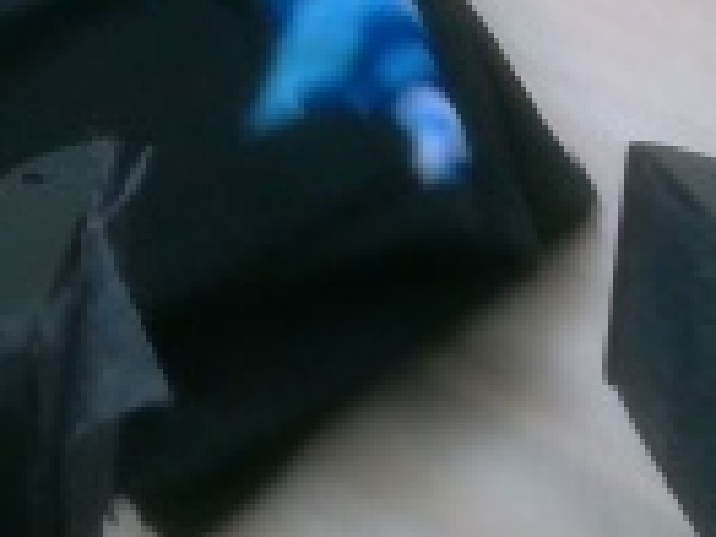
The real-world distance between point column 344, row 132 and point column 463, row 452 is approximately 42 millimeters.
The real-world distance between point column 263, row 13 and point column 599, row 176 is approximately 49 millimeters.
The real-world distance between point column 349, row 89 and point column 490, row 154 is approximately 18 millimeters.
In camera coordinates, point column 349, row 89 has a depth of 139 millimeters.
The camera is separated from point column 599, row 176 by 159 millimeters.
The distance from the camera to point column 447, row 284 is 140 millimeters.
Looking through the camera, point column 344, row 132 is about 137 millimeters away.
